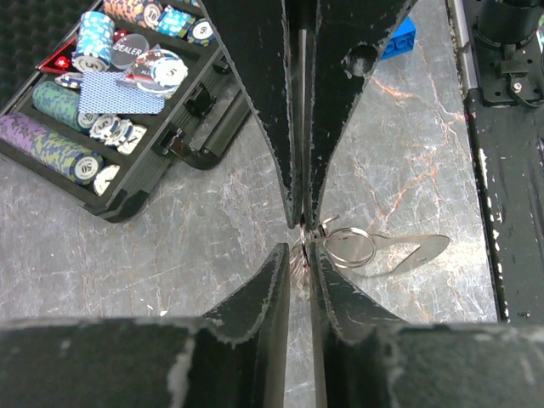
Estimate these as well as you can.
the spot at (484, 252) observed depth:
341 millimeters.
lens-to-spot at (279, 143) distance:
115 millimeters.
distance from camera to the spot at (328, 212):
392 millimeters.
the spot at (478, 80)-the spot at (326, 42) closer to camera:
The spot at (326, 42).
depth reading for the spot at (51, 238):
463 millimeters.
